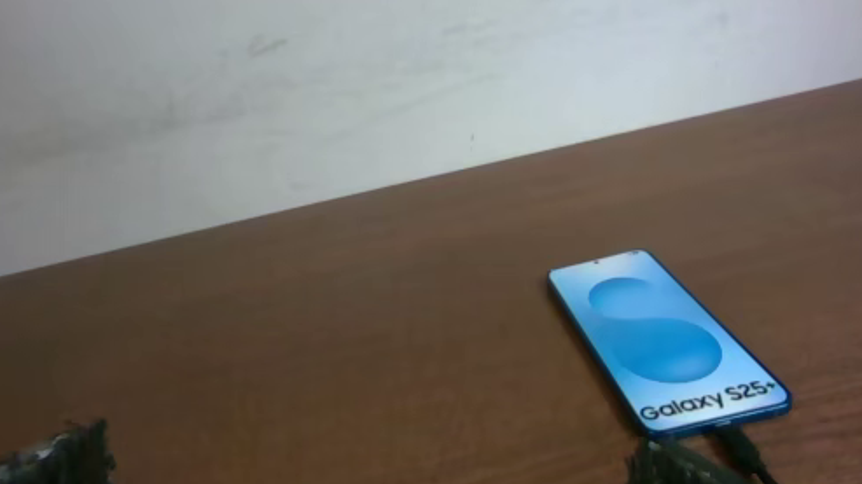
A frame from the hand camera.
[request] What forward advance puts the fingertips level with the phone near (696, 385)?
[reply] 0.170 metres
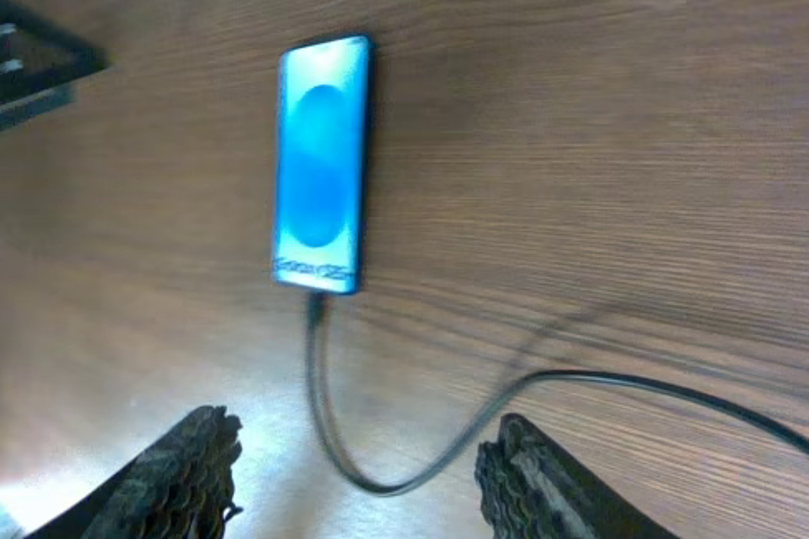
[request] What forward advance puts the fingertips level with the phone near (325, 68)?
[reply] 0.280 metres
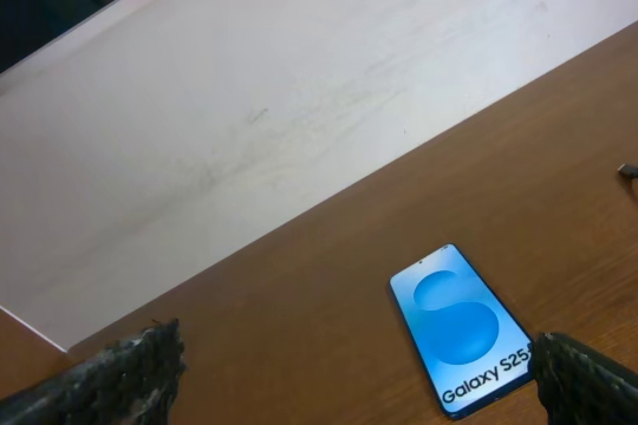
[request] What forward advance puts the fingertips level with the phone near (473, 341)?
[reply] 0.141 metres
